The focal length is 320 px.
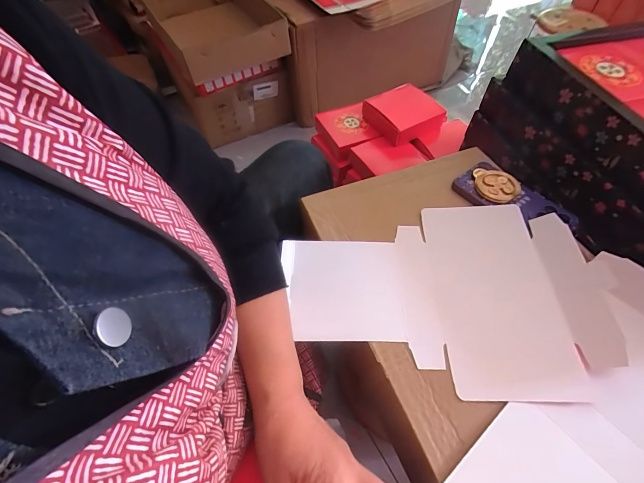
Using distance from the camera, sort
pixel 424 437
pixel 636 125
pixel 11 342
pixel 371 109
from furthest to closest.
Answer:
1. pixel 371 109
2. pixel 636 125
3. pixel 424 437
4. pixel 11 342

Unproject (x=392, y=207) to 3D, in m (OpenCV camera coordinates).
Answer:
(0.097, -0.047, 0.432)

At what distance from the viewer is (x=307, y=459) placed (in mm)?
231

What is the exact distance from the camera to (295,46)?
40.73 inches

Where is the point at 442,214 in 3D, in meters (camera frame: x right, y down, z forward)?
(0.164, -0.037, 0.427)

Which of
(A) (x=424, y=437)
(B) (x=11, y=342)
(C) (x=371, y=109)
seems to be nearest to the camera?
(B) (x=11, y=342)

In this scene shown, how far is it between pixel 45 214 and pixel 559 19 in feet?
5.960

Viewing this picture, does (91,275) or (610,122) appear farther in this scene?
(610,122)

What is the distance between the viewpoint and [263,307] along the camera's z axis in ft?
0.909

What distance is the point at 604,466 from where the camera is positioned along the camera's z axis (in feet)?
0.888

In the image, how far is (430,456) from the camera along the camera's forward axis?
0.273 meters

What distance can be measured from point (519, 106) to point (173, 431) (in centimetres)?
59.4

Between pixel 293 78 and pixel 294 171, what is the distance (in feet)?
2.765

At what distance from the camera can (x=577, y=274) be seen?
348 mm

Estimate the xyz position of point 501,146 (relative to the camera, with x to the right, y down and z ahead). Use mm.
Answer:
(302, -158, 529)

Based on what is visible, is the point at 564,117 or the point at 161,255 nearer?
the point at 161,255

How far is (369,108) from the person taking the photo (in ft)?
2.398

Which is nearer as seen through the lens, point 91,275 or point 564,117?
point 91,275

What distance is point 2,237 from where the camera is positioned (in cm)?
11.3

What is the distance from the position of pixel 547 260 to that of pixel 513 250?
0.118 feet

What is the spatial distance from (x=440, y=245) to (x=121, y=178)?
0.352 meters

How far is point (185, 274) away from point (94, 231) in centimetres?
4.5

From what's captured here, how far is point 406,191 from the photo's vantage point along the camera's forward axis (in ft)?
1.488
